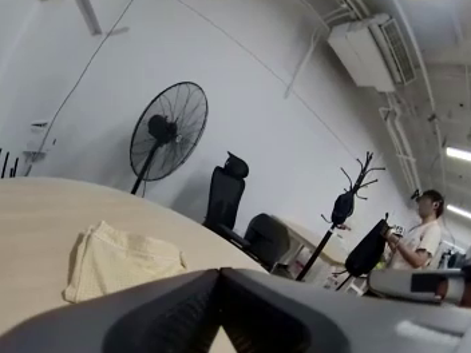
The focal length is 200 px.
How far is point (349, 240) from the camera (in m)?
3.51
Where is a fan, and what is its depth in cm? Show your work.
Position in the image: (169, 131)
Opposite edges: (136, 178), (198, 86)
Apparent size = sqrt((198 - 136)^2 + (178 - 86)^2) = 111 px
True size: about 80.6 cm
Distance from the camera = focal length * true size / apparent size = 200 * 80.6 / 111 = 145.2 cm
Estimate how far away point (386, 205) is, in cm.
392.1
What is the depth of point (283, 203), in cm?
254.2
